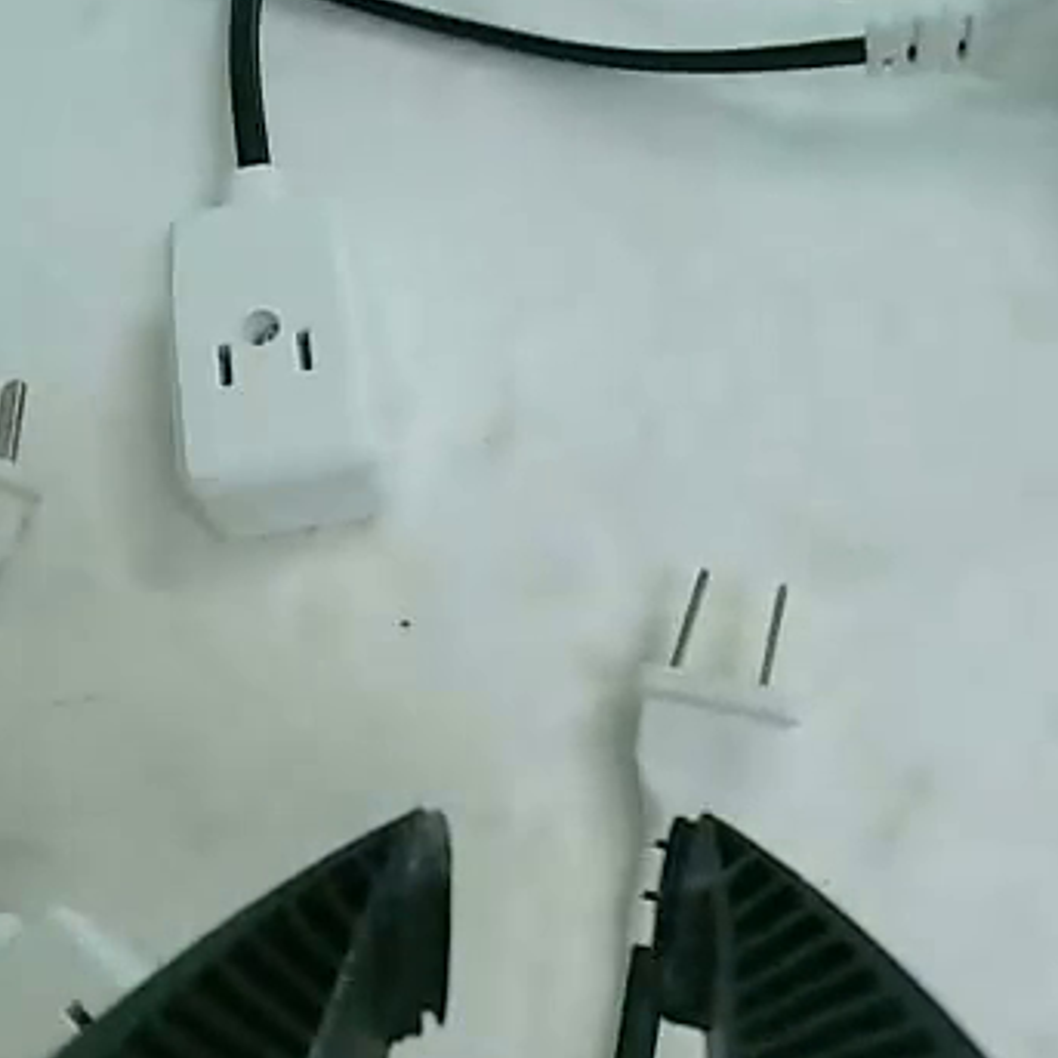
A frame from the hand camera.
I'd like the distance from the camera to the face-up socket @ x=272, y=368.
8.1 in.

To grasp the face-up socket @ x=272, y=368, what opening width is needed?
1.1 in.

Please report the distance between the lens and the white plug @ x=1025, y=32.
8.5 in.

